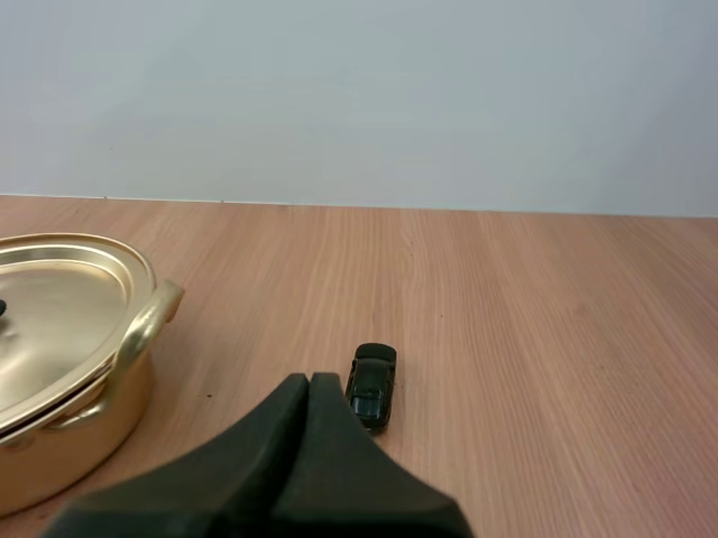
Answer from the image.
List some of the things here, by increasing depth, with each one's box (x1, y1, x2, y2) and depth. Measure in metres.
gold metal pot: [0, 234, 183, 516]; 0.234 m
black toy car: [346, 343, 397, 430]; 0.254 m

